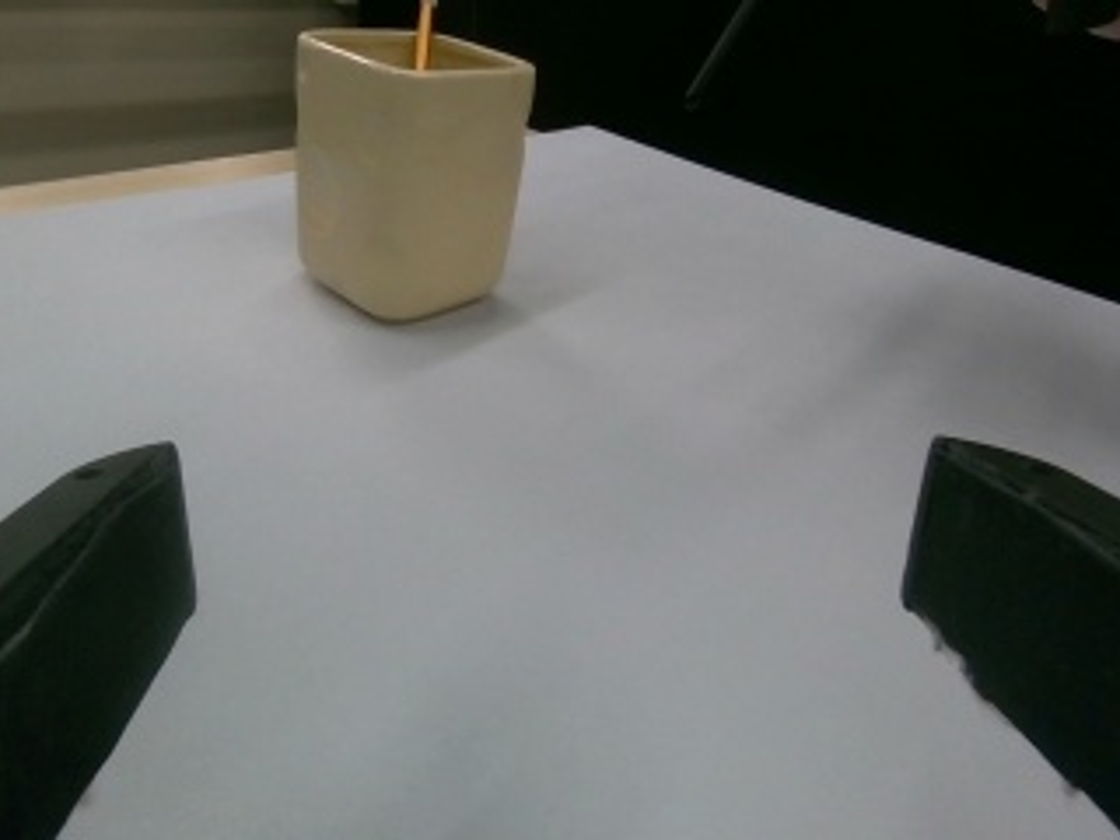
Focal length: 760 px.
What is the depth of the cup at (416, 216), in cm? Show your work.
Real size ≈ 10.3 cm
Edge pixels: (416, 71), (416, 316)
Size in pixels = 316 - 71 = 245 px
Distance = focal length · real size / size in pixels = 760 · 10.3 / 245 = 32.0 cm
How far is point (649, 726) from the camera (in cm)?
19.1
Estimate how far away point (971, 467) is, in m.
0.080
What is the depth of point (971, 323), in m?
0.440
